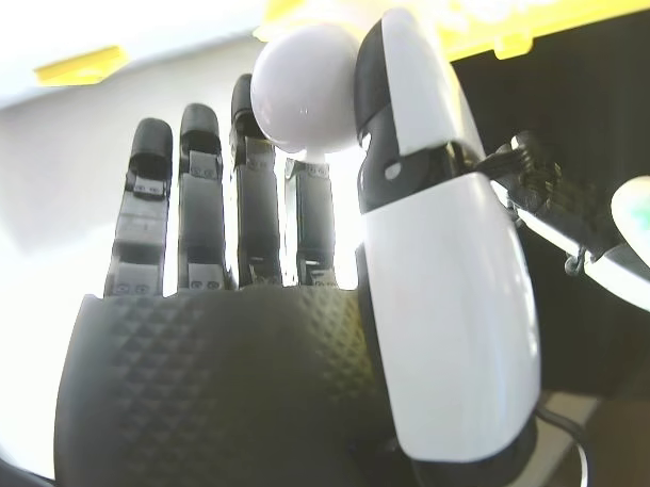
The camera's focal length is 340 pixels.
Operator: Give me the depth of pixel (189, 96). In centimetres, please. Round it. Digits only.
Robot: 34
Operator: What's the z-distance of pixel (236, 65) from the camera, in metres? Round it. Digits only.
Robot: 0.36
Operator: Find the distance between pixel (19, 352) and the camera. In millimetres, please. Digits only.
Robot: 292
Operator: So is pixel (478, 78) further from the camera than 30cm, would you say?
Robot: yes
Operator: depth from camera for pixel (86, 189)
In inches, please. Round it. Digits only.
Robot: 12
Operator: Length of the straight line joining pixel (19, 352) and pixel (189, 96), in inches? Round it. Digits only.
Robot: 11
